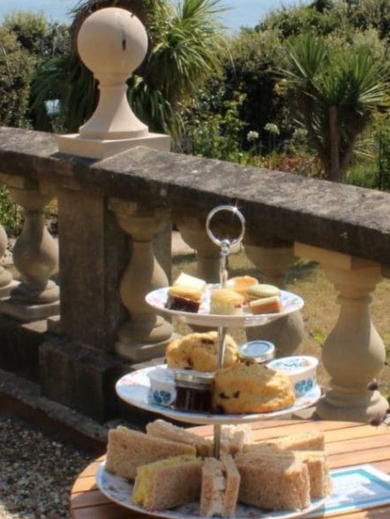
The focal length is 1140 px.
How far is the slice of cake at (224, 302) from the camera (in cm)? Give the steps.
Endpoints: (209, 300), (244, 300)
True size ≈ 6.7 cm
Apparent size = 244 − 209 = 35 px
Distance from the camera = focal length × true size ÷ apparent size = 1140 × 6.7 ÷ 35 = 218.2 cm
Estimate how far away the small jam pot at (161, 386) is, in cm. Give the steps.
Endpoints: (161, 365), (164, 407)
True size ≈ 8.6 cm
Apparent size = √((164 − 161)² + (407 − 365)²) = 42 px
Distance from the camera = focal length × true size ÷ apparent size = 1140 × 8.6 ÷ 42 = 233.4 cm
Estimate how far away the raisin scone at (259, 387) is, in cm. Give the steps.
Endpoints: (213, 389), (293, 387)
True size ≈ 15.8 cm
Apparent size = √((293 − 213)² + (389 − 387)²) = 80 px
Distance from the camera = focal length × true size ÷ apparent size = 1140 × 15.8 ÷ 80 = 225.2 cm
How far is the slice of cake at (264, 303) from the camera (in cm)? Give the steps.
Endpoints: (248, 308), (281, 304)
True size ≈ 6.7 cm
Apparent size = √((281 − 248)² + (308 − 304)²) = 33 px
Distance from the camera = focal length × true size ÷ apparent size = 1140 × 6.7 ÷ 33 = 231.5 cm
